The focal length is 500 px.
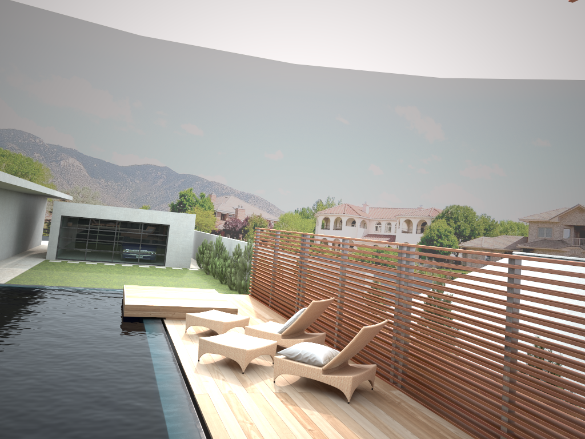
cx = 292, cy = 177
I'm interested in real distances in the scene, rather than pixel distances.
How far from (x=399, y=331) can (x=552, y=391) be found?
2.44 metres

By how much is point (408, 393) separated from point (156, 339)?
3.72 m

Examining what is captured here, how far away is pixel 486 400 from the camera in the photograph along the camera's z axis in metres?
4.71

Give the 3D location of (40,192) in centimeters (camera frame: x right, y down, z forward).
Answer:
(-1076, 68, 2158)

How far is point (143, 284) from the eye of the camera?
18.0 meters

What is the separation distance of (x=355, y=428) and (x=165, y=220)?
22.3 meters

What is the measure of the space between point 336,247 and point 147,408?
4.17 meters

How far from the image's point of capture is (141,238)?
25539 millimetres

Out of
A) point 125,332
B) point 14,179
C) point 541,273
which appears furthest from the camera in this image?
point 14,179

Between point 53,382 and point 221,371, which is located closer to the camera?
point 53,382

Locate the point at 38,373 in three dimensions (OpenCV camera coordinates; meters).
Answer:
(-2.76, 2.13, 5.49)

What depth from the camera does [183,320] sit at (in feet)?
29.6

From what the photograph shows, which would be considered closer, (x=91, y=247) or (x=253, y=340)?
(x=253, y=340)

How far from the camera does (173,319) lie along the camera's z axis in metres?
8.99

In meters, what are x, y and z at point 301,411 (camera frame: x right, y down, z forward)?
(0.09, 2.34, 5.03)

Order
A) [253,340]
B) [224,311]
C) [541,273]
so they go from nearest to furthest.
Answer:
[253,340] → [224,311] → [541,273]

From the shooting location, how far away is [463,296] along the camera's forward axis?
542 inches

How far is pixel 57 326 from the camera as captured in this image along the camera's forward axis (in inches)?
304

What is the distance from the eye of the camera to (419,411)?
5.34 m

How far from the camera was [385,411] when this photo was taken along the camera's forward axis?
5.24 m

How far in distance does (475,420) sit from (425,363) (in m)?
0.81

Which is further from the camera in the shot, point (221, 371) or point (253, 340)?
point (253, 340)

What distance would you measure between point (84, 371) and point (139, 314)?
3.12m
